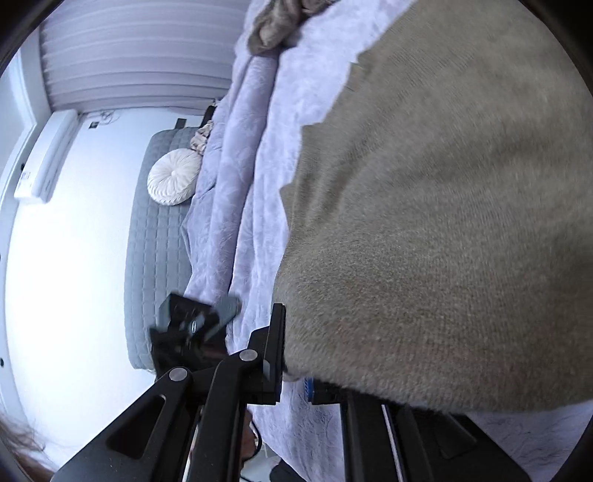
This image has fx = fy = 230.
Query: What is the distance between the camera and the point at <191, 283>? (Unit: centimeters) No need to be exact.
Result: Approx. 80 cm
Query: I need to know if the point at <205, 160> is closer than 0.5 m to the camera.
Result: Nope
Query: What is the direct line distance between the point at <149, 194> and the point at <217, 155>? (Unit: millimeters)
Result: Approx. 502 mm
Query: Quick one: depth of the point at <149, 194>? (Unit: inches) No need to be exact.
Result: Approx. 43 in
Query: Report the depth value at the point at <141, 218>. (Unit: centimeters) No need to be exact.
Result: Approx. 112 cm
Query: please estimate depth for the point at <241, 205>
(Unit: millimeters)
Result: Approx. 508 mm
